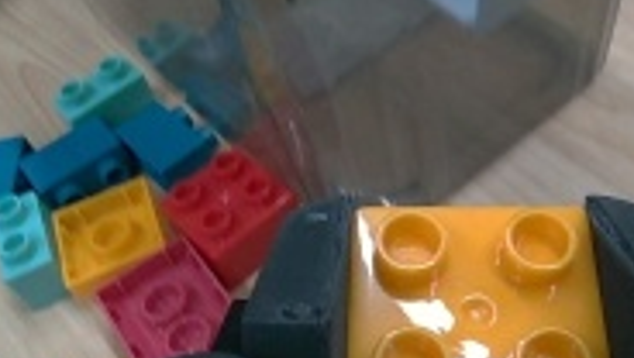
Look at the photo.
The square orange four-stud plastic brick at (477, 335) or the point at (201, 115): which one is farther away from the camera? The point at (201, 115)
Taking depth into account, what's the distance between the square orange four-stud plastic brick at (477, 335) and the point at (242, 263)? Roughly 15.1 centimeters
How much distance separates the camera from the point at (225, 146)? Roughly 27.4 centimeters
quick q: the point at (594, 91) farther from cam than the point at (360, 222)? Yes
How far apart are the point at (201, 115) and the point at (225, 146) in real space, point to point? Roughly 1.4 centimeters
What's the camera's distance to the point at (242, 263)? Roughly 23.1 centimeters
